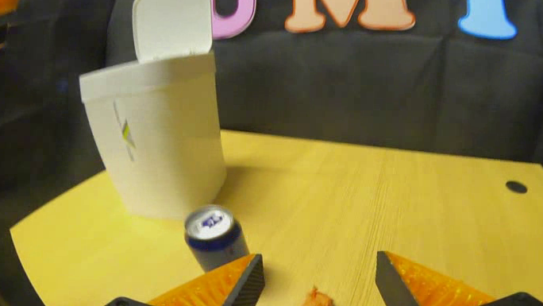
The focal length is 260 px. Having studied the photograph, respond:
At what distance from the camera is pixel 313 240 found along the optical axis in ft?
1.084

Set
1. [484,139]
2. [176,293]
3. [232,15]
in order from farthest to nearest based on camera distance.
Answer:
[232,15] → [484,139] → [176,293]

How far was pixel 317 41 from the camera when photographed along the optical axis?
64.5 centimetres

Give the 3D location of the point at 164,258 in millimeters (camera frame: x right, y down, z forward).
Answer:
(-155, 160, 315)

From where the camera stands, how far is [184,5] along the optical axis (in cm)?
44.6

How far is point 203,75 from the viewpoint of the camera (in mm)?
390

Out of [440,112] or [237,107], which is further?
[237,107]

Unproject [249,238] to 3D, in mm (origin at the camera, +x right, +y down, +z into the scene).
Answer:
(-34, 134, 351)

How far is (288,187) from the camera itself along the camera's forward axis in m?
0.484

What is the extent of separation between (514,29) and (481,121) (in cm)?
30.6

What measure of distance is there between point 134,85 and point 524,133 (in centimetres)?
84.1

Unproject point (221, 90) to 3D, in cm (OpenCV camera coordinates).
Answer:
(-17.7, -24.3, 86.6)

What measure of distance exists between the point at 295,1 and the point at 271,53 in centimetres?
19.0

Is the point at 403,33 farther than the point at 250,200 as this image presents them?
Yes

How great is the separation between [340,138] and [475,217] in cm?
46.9

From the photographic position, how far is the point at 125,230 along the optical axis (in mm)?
381

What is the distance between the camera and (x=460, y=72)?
0.488 m

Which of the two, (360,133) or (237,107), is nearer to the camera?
(360,133)

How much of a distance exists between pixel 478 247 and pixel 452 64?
0.494 metres

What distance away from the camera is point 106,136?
0.338 metres

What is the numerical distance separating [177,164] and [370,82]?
52.2 centimetres

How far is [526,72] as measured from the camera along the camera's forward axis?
38.1 cm

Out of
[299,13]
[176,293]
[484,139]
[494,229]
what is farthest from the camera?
[299,13]
